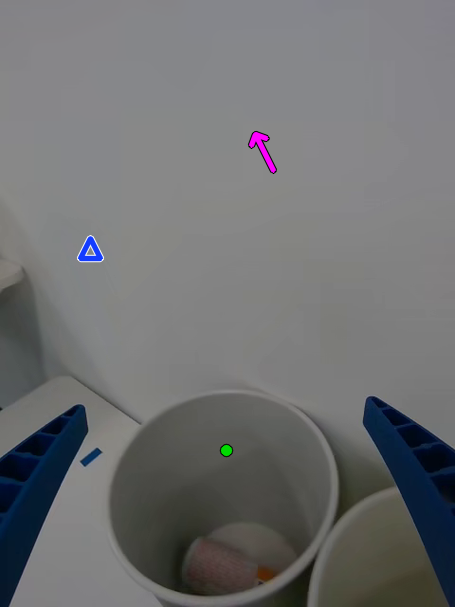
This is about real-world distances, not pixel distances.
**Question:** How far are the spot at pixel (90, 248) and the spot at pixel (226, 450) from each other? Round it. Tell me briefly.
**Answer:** 13 inches or so.

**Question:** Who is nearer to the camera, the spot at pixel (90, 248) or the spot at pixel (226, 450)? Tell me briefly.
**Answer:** The spot at pixel (226, 450) is closest.

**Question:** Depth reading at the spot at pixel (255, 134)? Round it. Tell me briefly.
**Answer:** The depth is 11 inches.

